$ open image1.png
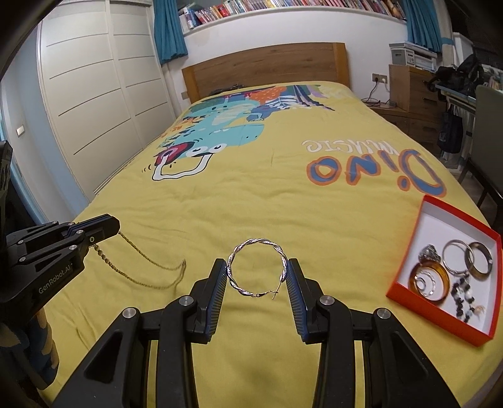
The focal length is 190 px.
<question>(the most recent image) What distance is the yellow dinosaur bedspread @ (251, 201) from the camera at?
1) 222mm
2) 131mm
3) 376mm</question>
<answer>3)</answer>
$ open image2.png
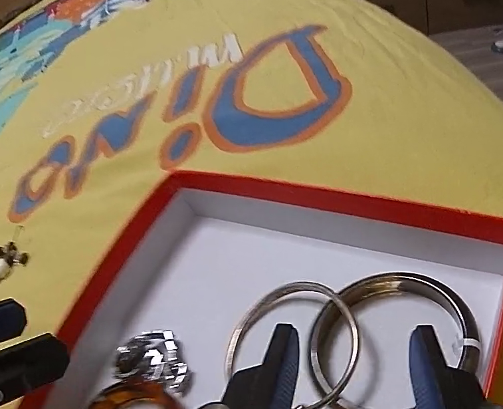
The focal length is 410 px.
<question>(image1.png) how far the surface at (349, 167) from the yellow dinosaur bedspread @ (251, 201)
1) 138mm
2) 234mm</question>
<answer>2)</answer>
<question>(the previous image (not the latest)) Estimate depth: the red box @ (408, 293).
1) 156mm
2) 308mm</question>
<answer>1)</answer>
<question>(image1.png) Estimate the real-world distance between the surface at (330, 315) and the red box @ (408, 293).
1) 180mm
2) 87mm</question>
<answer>1)</answer>
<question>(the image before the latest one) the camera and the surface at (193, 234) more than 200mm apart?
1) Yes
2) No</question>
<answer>1)</answer>
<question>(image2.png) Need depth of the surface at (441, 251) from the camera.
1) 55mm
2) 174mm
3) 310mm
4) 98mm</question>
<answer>2)</answer>
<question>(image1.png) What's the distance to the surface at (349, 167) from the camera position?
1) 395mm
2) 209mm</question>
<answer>1)</answer>
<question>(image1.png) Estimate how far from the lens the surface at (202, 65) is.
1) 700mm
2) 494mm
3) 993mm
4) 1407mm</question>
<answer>4)</answer>
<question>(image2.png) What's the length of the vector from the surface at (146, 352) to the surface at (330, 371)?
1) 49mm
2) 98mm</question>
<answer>2)</answer>
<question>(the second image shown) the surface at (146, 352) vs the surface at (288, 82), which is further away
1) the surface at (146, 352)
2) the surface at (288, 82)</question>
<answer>2)</answer>
